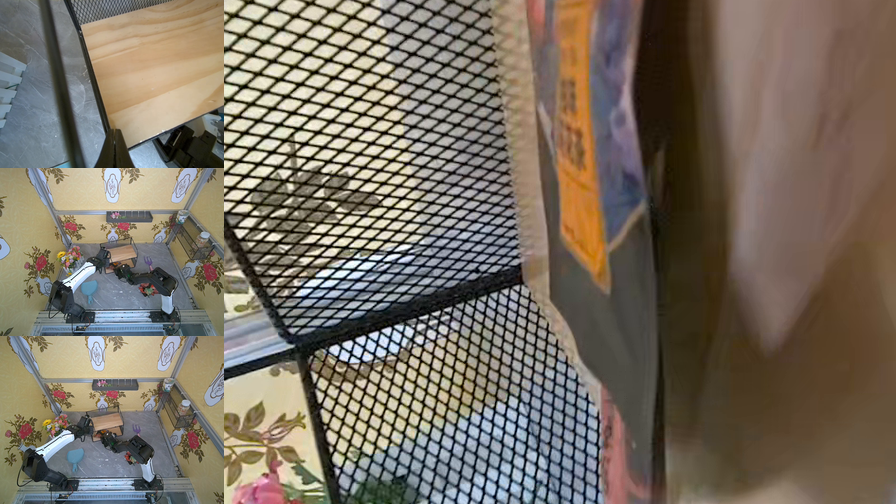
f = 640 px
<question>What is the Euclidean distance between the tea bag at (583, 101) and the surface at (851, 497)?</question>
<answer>roughly 78 millimetres</answer>
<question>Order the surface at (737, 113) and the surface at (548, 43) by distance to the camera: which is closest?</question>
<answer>the surface at (737, 113)</answer>
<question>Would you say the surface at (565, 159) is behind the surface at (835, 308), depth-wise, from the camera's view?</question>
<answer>yes</answer>
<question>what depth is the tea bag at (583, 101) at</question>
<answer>roughly 116 millimetres</answer>
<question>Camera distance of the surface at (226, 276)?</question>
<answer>roughly 641 millimetres</answer>
